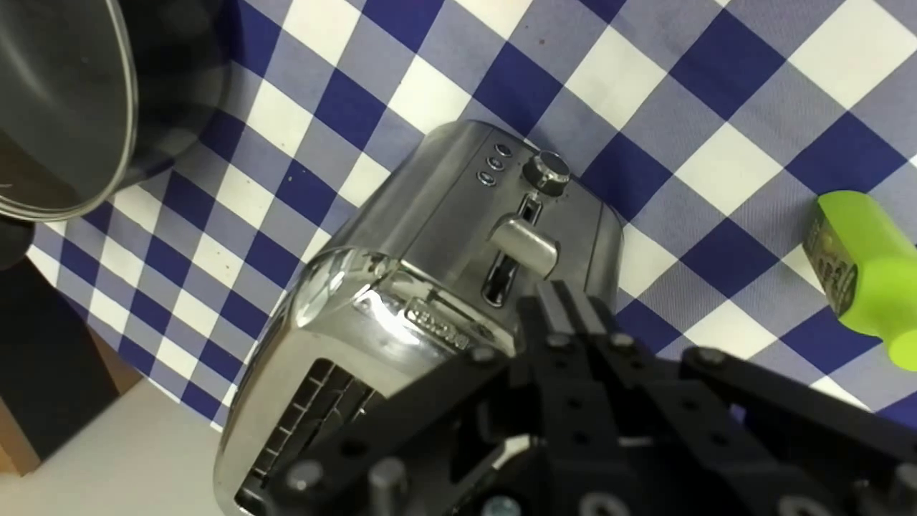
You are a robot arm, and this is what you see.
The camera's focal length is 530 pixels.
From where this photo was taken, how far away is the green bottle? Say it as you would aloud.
Twenty-three centimetres
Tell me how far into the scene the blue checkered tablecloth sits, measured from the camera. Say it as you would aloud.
Thirty-one centimetres
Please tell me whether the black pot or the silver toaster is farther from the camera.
The black pot
